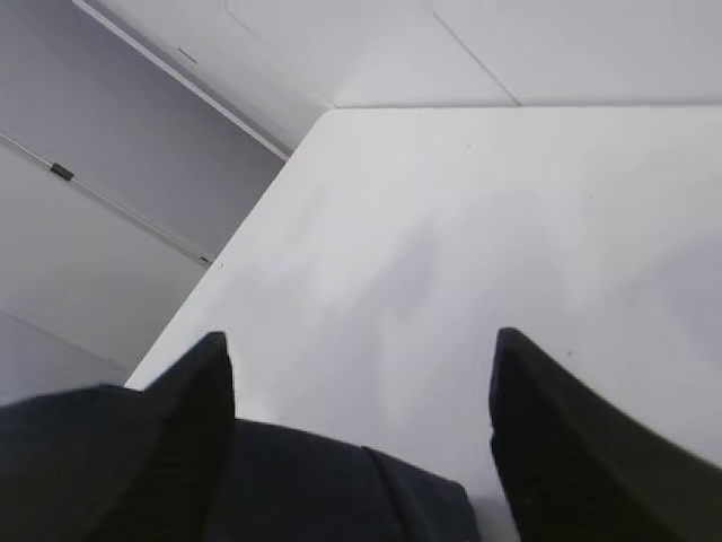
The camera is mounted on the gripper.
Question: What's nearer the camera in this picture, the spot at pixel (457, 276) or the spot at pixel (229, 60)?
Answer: the spot at pixel (457, 276)

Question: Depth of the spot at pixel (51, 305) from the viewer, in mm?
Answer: 1258 millimetres

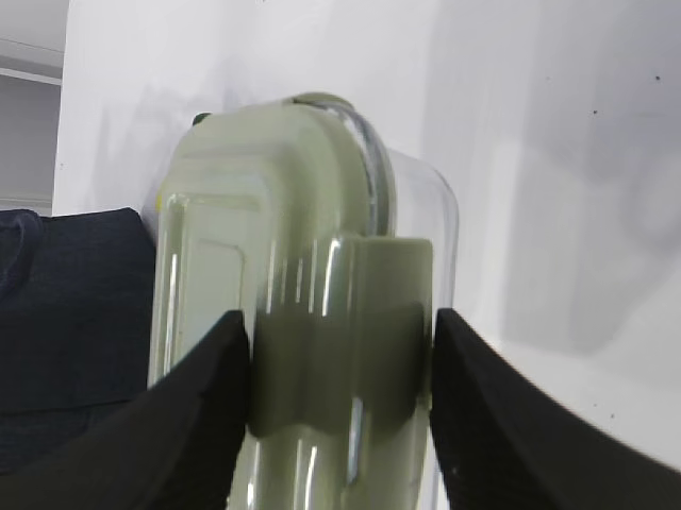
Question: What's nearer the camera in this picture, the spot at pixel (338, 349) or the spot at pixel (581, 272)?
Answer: the spot at pixel (338, 349)

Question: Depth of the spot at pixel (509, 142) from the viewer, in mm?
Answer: 217 millimetres

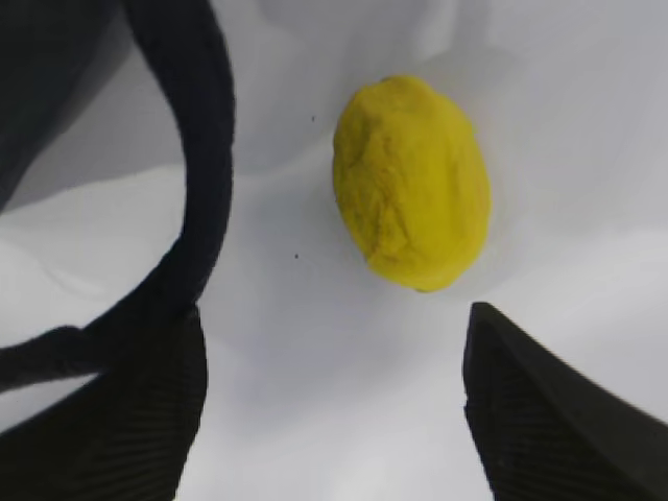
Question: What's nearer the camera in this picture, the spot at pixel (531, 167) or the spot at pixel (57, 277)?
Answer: the spot at pixel (531, 167)

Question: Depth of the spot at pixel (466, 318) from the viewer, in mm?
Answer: 203 millimetres

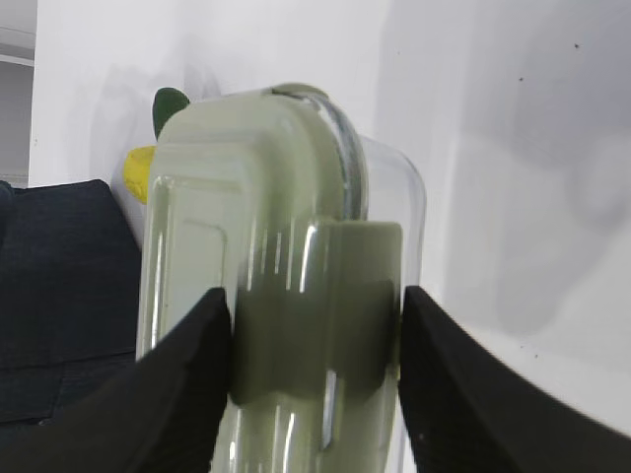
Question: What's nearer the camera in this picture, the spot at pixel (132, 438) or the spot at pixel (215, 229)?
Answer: the spot at pixel (132, 438)

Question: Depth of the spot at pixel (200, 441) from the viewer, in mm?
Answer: 89 millimetres

